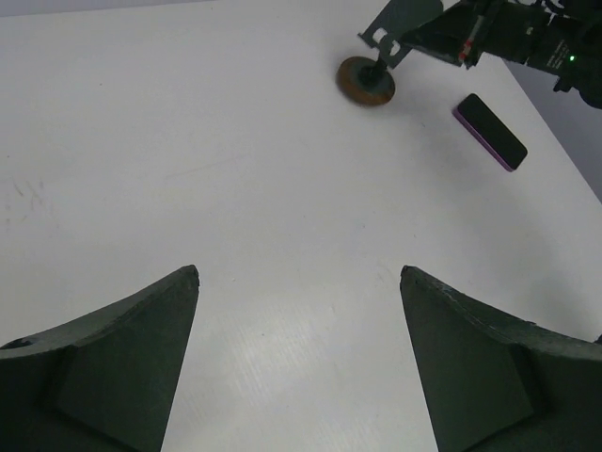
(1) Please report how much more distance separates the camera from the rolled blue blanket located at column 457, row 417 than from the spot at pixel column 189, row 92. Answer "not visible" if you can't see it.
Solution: not visible
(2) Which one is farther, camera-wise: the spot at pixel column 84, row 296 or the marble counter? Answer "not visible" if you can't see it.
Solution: not visible
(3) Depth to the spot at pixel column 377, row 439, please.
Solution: 39.5 cm
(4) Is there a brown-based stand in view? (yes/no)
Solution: Yes
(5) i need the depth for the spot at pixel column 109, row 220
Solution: 38.6 cm
